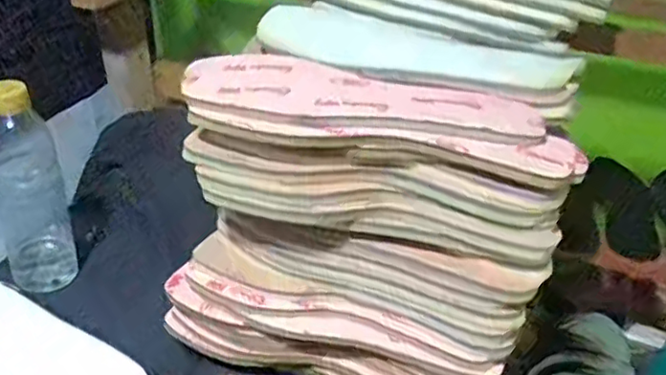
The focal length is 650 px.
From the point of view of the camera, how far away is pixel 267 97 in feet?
1.382

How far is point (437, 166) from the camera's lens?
16.22 inches

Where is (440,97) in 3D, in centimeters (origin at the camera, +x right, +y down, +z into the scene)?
(7.3, -6.2, 44.2)

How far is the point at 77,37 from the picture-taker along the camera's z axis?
2.934ft

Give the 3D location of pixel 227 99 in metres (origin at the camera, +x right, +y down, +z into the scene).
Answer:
(-0.068, -0.057, 0.419)

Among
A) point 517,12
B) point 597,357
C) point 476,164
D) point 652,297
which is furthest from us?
point 652,297

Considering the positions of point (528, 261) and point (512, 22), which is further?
point (512, 22)

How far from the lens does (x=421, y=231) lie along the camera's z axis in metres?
0.436

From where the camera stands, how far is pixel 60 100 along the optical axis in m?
0.924

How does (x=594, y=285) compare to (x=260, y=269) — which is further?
(x=594, y=285)

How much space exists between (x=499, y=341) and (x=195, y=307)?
0.227 metres

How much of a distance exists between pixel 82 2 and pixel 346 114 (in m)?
0.541

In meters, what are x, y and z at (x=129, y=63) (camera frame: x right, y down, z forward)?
(-0.300, -0.183, 0.956)

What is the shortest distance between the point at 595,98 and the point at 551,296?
1.143 ft

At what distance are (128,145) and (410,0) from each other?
0.454m

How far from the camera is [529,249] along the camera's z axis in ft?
1.378

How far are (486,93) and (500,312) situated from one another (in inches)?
5.96

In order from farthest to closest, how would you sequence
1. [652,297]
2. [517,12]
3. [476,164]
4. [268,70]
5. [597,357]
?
[652,297] > [597,357] > [517,12] > [268,70] > [476,164]

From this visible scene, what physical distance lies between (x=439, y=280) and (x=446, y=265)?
0.042ft

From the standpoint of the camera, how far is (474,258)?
0.433m

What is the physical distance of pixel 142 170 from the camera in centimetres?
86.0

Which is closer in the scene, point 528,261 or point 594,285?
point 528,261

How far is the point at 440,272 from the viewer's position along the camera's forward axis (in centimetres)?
44.3
